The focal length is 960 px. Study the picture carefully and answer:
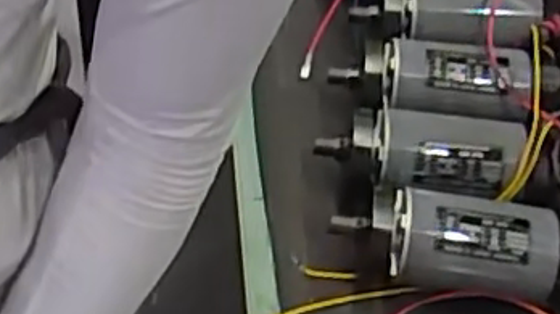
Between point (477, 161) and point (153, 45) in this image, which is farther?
point (477, 161)

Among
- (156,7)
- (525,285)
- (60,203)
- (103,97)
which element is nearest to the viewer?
(156,7)

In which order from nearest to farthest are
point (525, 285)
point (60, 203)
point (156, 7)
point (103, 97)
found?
point (156, 7) → point (103, 97) → point (60, 203) → point (525, 285)

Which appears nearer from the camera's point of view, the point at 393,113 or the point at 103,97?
the point at 103,97

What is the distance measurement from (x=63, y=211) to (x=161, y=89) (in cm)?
11.8

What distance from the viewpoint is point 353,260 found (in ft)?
2.652

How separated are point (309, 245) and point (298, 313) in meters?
0.058

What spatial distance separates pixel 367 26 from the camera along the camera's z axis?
89.2 cm

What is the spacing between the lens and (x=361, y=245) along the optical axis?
80.6 centimetres

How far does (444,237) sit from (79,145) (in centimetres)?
37.6

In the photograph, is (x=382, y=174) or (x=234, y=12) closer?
(x=234, y=12)

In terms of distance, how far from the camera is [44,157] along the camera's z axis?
1.652ft

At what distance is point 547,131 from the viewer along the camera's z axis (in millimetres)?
803

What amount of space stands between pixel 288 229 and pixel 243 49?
426 millimetres

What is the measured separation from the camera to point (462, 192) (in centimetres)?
80.9

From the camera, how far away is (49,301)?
497 mm

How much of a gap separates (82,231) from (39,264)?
0.036m

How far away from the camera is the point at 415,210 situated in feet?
2.524

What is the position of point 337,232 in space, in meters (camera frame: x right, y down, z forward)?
(0.047, 0.062, 0.799)

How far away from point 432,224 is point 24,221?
0.372m

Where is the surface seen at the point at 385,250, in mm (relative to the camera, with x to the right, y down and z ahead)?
(85, 75, 790)

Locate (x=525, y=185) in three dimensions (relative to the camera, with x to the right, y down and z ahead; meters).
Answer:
(0.200, 0.023, 0.795)

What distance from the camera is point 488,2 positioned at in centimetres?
87.2
